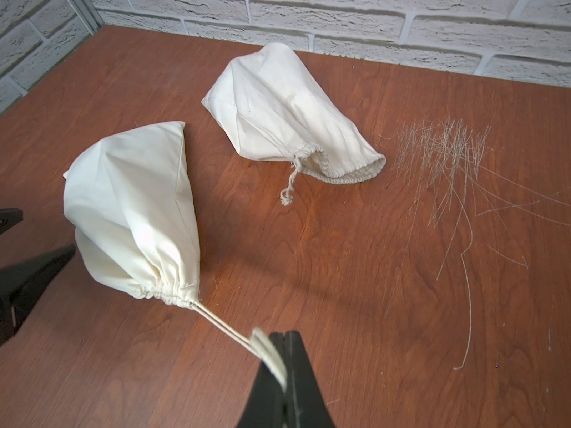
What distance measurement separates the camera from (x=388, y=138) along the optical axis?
0.370 m

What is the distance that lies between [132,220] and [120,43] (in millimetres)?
571

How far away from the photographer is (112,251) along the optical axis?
0.255m

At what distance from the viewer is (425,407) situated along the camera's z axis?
8.95 inches

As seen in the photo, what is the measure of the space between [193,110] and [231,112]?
13.6 cm

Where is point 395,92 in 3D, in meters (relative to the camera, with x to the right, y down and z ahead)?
(0.190, -0.196, 0.412)

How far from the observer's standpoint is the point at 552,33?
1.151 feet

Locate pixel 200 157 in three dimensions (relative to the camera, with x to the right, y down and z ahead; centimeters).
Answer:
(-13.9, -8.7, 39.2)

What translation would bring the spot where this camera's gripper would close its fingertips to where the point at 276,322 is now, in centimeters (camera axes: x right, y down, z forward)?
(-1.1, 6.5, 17.6)

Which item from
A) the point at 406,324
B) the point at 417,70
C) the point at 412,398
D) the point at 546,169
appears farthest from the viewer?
the point at 417,70

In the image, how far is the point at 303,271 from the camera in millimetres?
293

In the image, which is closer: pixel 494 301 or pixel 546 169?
pixel 494 301

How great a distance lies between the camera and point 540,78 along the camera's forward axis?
39.8 centimetres

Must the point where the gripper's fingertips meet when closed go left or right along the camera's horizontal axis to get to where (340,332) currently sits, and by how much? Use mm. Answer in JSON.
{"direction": "right", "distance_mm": 59}

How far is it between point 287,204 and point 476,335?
250mm

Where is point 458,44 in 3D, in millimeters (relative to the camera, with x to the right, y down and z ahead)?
(294, -268, 402)

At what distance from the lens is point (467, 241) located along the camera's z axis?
0.948 ft

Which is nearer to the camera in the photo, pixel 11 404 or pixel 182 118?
pixel 11 404

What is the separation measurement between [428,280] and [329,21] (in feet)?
1.455

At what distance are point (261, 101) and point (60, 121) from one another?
1.484ft

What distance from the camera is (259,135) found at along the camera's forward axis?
32.4 centimetres

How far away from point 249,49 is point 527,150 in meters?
0.522

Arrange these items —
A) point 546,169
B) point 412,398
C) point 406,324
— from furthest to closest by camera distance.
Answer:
point 546,169 > point 406,324 > point 412,398

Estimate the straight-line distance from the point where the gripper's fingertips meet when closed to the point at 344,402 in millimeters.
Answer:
193

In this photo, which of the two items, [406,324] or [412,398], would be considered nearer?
[412,398]

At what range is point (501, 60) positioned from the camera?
1.308 ft

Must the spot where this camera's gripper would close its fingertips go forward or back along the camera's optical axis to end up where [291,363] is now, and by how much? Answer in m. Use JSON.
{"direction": "back", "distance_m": 0.022}
